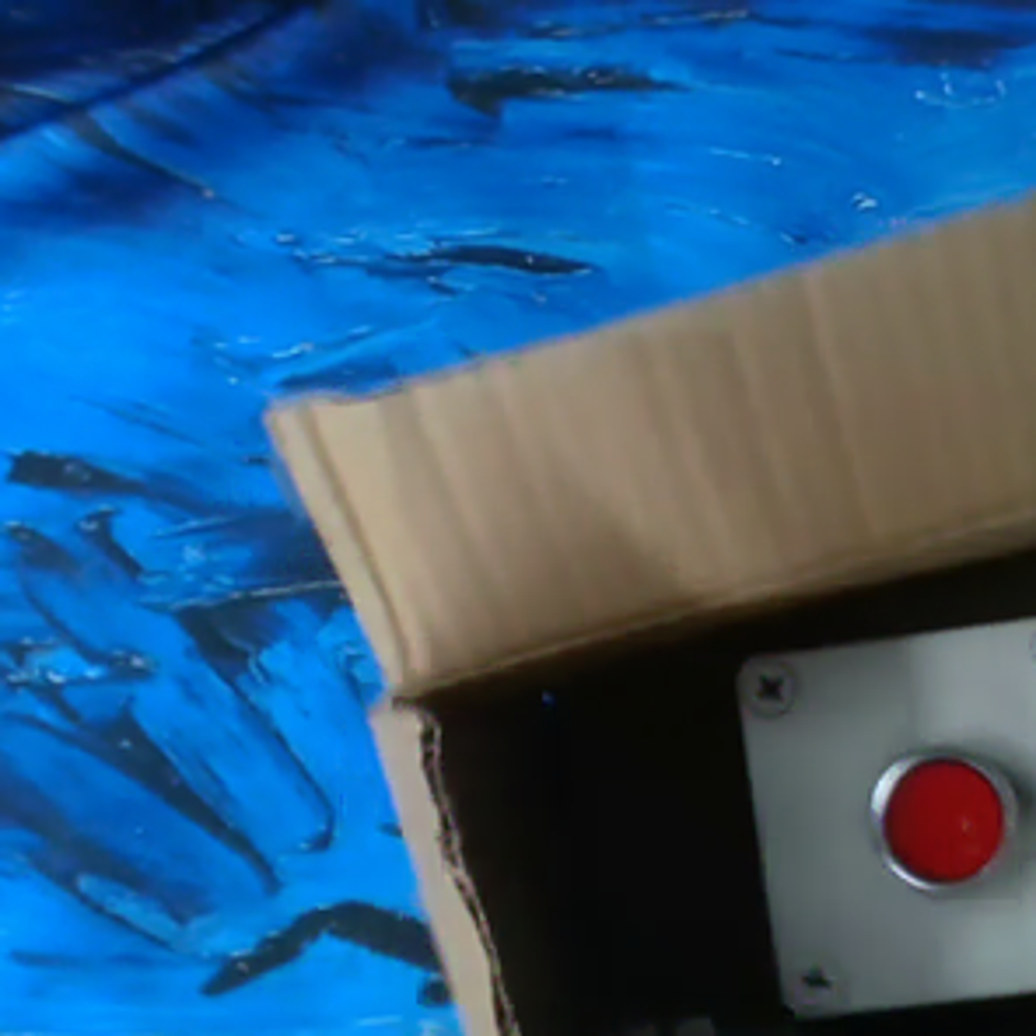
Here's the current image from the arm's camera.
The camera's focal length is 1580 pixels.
the red button width across ... 2.4 cm
